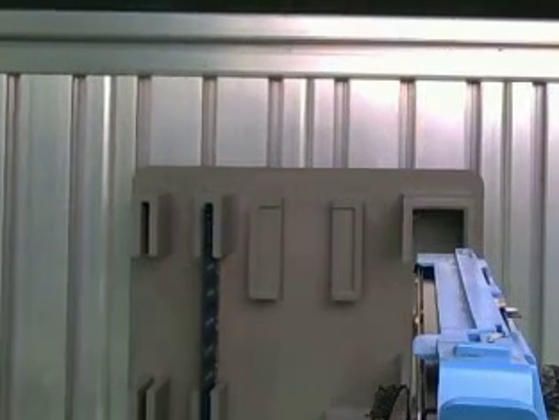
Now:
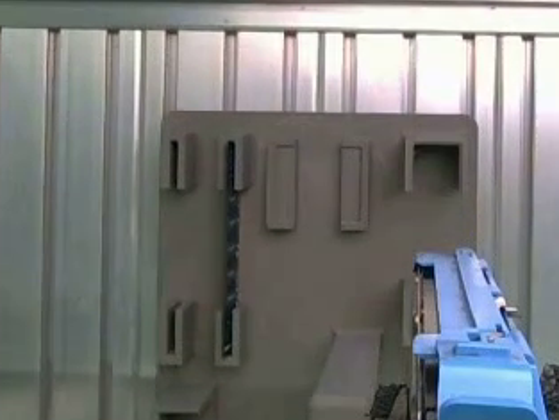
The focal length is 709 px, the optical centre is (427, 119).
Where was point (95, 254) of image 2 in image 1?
[59, 324]
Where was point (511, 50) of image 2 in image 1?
[521, 98]
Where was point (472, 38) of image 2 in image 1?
[477, 84]
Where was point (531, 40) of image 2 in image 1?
[542, 86]
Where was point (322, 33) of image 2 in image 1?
[311, 78]
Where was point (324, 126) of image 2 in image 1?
[313, 183]
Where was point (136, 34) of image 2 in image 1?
[105, 80]
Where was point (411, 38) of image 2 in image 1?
[410, 84]
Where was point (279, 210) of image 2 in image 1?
[263, 277]
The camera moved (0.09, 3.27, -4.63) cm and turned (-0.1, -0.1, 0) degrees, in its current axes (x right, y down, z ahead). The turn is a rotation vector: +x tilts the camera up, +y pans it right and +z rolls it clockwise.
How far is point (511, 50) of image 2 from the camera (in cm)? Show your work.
Match in image 1: (521, 98)
Lens distortion: small
With the camera's turn undone = (521, 98) rotated by (0.1, 0.1, 0) degrees = (522, 97)
Shift in y = 97 − 50 = 47 px
Pixels from centre = 97 − 119 = -22 px
Depth = (focal length × move down − pixels from centre × move ahead) ÷ shift = (709 × 3.27 − (-22) × (-4.63)) ÷ 47 = (2318.43 − 101.86) ÷ 47 = 2216.57 ÷ 47 = 47.2 cm
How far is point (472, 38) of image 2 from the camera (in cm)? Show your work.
Match in image 1: (477, 84)
Lens distortion: small
With the camera's turn undone = (477, 84) rotated by (0.1, 0.1, 0) degrees = (478, 83)
Shift in y = 83 − 38 = 45 px
Pixels from centre = 83 − 119 = -36 px
Depth = (focal length × move down − pixels from centre × move ahead) ÷ shift = (709 × 3.27 − (-36) × (-4.63)) ÷ 45 = (2318.43 − 166.68) ÷ 45 = 2151.75 ÷ 45 = 47.8 cm
